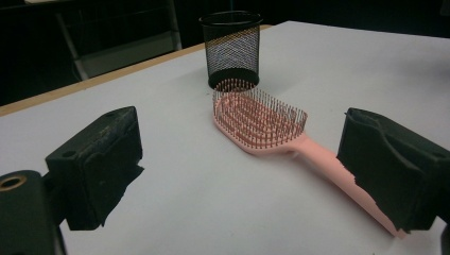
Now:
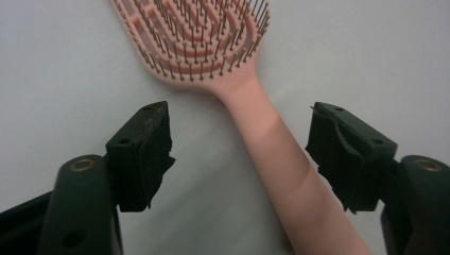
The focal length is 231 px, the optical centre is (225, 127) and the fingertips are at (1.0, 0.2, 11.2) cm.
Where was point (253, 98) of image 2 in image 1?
[313, 146]
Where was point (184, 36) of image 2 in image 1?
[264, 132]
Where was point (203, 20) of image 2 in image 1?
[271, 126]
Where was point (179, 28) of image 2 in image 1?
[261, 130]
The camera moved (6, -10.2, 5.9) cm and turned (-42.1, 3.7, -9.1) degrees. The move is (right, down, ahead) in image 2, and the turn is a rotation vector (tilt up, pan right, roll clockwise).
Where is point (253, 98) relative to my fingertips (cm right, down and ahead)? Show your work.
Same point in image 1: (313, 146)
Lens distortion: small
Without the rotation = (313, 146) rotated by (42.1, -3.7, 9.1) degrees = (324, -29)
Disparity in y = -29 - 98 = -127 px
Pixels from centre = -29 - 127 = -156 px
Depth = (focal length · move down - pixels from centre · move ahead) / disparity = (231 · (-10.2) - (-156) · 5.9) / (-127) = (-2356.2 - (-920.4)) / (-127) = -1435.8 / (-127) = 11.3 cm
Right of the camera = (x - centre x) · depth / focal length = (253 - 225) · 11.3 / 231 = 1.4 cm
Down from the camera = (y - centre y) · depth / focal length = (98 - 127) · 11.3 / 231 = -1.4 cm
Offset = (right, down, depth) - fingertips = (1.4, -1.4, 11.3) - (1.0, 0.2, 11.2) = (0.4, -1.6, 0.1) cm
Between the fingers? maybe
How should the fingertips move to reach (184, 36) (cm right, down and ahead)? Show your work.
Same point in image 1: (264, 132)
Lens distortion: small
Without the rotation = (264, 132) rotated by (42.1, -3.7, 9.1) degrees = (273, -63)
Disparity in y = -63 - 36 = -99 px
Pixels from centre = -63 - 127 = -190 px
Depth = (focal length · move down - pixels from centre · move ahead) / disparity = (231 · (-10.2) - (-190) · 5.9) / (-99) = (-2356.2 - (-1121)) / (-99) = -1235.2 / (-99) = 12.5 cm
Right of the camera = (x - centre x) · depth / focal length = (184 - 225) · 12.5 / 231 = -2.2 cm
Down from the camera = (y - centre y) · depth / focal length = (36 - 127) · 12.5 / 231 = -4.9 cm
Offset = (right, down, depth) - fingertips = (-2.2, -4.9, 12.5) - (1.0, 0.2, 11.2) = (-3.2, -5.1, 1.3) cm
Between the fingers? no
